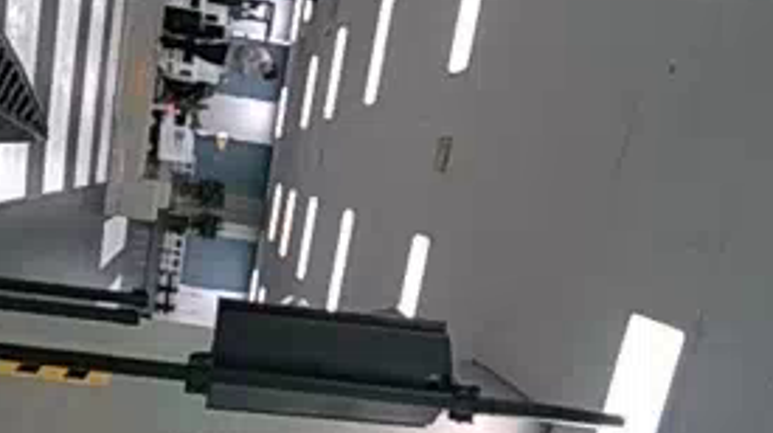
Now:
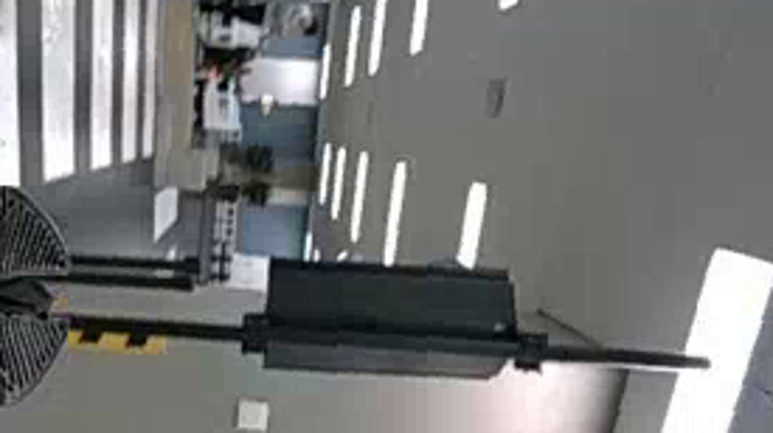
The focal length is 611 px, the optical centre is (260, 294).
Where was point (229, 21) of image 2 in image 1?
[190, 58]
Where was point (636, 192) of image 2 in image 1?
[565, 255]
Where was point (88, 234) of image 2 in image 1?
[34, 258]
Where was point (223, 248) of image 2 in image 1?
[169, 279]
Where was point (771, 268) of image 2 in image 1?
[679, 335]
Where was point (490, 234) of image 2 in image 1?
[429, 285]
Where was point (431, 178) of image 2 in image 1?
[379, 227]
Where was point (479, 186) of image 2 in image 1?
[422, 240]
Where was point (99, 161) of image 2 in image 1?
[51, 185]
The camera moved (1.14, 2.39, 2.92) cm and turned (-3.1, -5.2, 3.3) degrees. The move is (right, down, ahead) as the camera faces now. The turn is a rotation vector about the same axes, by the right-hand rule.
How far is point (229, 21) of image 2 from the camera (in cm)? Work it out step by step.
Match in image 1: (190, 58)
Lens distortion: small
Without the rotation = (190, 58) rotated by (3.1, 5.2, -3.3) degrees = (230, 24)
Shift in y = 24 - 21 = 3 px, too small to triangulate
Depth by eye ~ 830.4 cm
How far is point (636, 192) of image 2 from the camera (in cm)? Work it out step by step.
Match in image 1: (565, 255)
Lens distortion: small
Without the rotation = (565, 255) rotated by (3.1, 5.2, -3.3) degrees = (636, 199)
Shift in y = 199 - 192 = 7 px, too small to triangulate
Depth by eye ~ 248.8 cm
